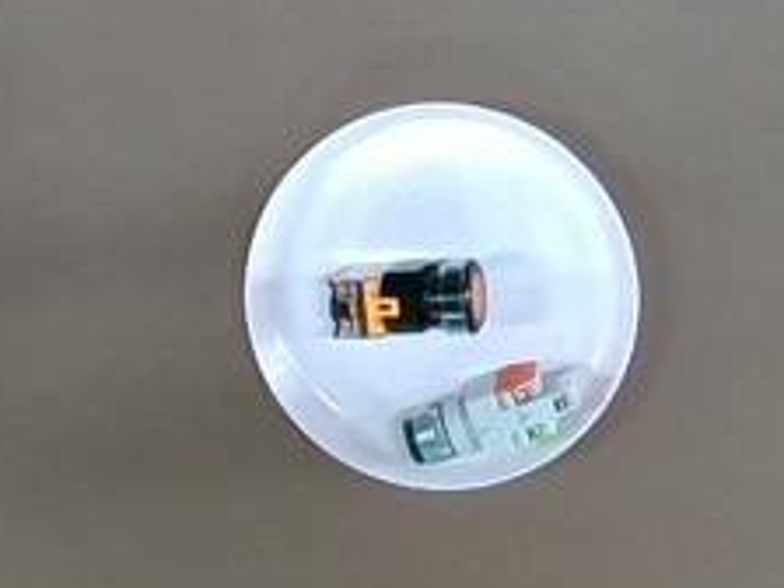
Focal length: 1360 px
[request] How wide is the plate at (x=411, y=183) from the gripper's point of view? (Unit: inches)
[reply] Probably around 7.3in.
